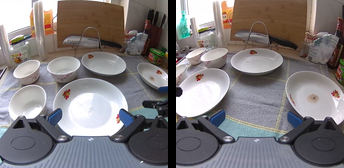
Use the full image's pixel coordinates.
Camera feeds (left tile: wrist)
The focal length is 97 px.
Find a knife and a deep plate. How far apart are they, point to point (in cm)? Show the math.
Knife: pixel (90, 42), depth ≈ 42.2 cm
Deep plate: pixel (103, 64), depth ≈ 40.2 cm
Gap across the image ≈ 13.0 cm
Depth gap = 42.2 − 40.2 = 2.0 cm
Distance = √(gap across the image² + depth gap²) = √(13.0² + 2.0²) = 13.2 cm
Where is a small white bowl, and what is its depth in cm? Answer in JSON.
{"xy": [27, 102], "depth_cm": 22.2}
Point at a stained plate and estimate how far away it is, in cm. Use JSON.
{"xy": [154, 76], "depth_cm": 37.9}
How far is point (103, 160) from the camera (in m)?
0.039
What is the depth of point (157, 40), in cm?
47.9
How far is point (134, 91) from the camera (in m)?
0.302
